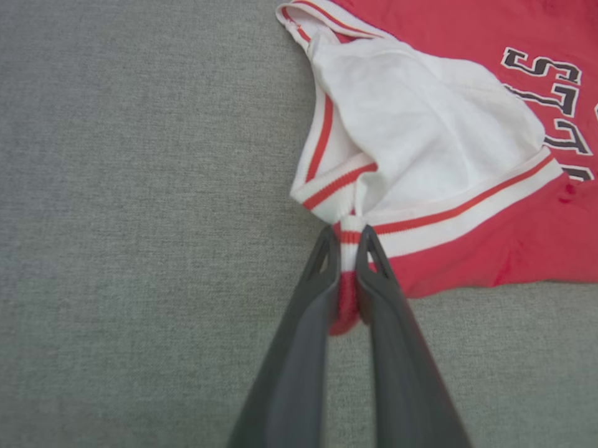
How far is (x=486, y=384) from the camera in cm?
14.2

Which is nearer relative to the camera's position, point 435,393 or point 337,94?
point 435,393

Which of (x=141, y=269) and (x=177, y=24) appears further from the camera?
(x=177, y=24)

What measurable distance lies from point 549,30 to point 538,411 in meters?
0.274

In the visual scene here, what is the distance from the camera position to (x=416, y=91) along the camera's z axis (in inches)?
5.19

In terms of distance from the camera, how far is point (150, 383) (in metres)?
0.136

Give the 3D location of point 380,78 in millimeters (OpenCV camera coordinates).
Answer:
(37, -66, 131)

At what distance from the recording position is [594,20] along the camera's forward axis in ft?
0.696

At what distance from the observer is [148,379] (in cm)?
13.6

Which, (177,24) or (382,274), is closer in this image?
(382,274)

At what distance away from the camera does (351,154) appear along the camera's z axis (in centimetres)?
12.3

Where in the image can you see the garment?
(448, 137)

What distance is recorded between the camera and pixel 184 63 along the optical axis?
175 mm

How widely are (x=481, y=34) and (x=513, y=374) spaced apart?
0.223 m

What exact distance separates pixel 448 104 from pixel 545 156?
0.065m

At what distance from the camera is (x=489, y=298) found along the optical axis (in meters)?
0.150

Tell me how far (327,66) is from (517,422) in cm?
20.1

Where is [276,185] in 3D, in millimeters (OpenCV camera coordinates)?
(-11, -20, 157)
